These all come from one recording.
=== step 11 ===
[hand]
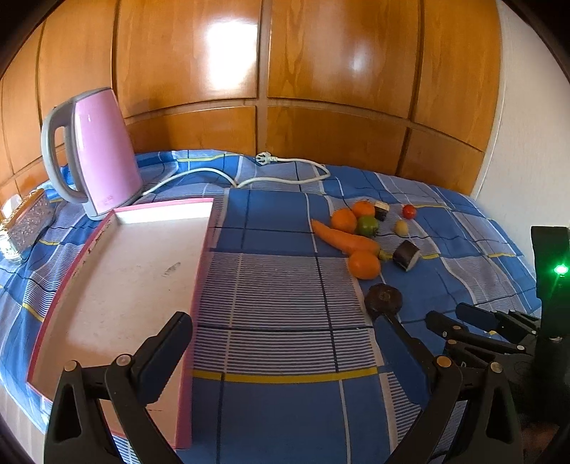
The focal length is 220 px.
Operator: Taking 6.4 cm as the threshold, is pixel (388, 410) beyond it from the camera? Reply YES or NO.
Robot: YES.
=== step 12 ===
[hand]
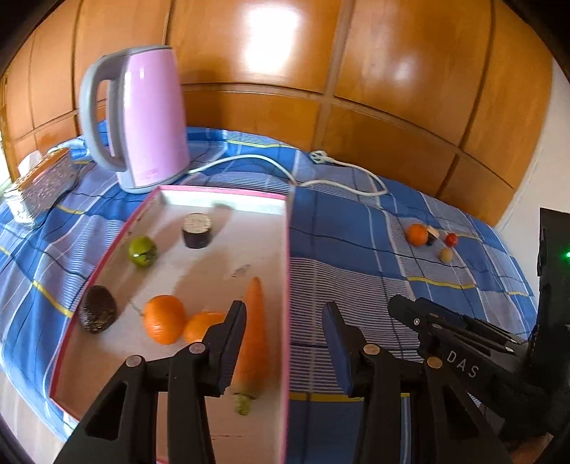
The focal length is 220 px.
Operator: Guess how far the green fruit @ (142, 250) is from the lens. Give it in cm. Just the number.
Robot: 18.5
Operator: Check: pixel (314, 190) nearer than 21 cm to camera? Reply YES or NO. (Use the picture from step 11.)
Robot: NO.
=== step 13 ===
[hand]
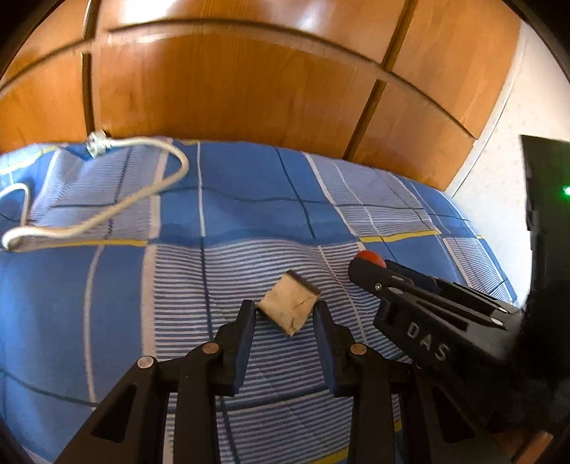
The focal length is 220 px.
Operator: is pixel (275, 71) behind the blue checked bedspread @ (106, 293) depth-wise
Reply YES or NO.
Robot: YES.
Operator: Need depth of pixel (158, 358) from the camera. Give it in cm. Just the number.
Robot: 9.3
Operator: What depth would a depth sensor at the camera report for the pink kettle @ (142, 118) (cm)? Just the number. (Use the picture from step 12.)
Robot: 22.1
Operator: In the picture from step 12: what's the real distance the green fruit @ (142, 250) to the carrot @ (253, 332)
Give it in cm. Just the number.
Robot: 13.5
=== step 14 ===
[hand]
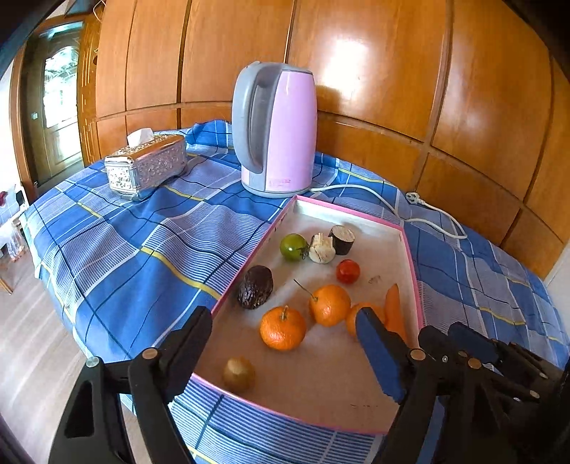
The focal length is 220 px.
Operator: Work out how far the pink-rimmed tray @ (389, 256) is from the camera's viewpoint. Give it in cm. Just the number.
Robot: 29.6
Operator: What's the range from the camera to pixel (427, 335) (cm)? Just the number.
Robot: 12.8
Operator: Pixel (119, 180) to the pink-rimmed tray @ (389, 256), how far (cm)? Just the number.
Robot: 50.6
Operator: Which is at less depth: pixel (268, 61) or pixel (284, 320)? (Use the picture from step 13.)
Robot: pixel (284, 320)
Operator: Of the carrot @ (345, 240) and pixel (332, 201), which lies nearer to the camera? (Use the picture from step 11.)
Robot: carrot @ (345, 240)
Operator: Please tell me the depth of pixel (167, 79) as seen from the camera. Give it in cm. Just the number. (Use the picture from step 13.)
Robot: 16.5
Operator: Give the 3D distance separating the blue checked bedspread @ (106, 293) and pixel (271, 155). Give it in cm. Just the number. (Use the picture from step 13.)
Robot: 21.0
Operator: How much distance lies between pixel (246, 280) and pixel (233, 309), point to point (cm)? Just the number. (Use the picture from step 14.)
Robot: 3.3
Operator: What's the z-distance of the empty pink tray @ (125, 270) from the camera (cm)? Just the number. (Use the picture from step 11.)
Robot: 21.8
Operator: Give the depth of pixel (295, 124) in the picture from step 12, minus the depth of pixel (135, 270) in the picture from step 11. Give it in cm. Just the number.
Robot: 20.8
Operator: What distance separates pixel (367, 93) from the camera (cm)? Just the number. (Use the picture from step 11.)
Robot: 39.1
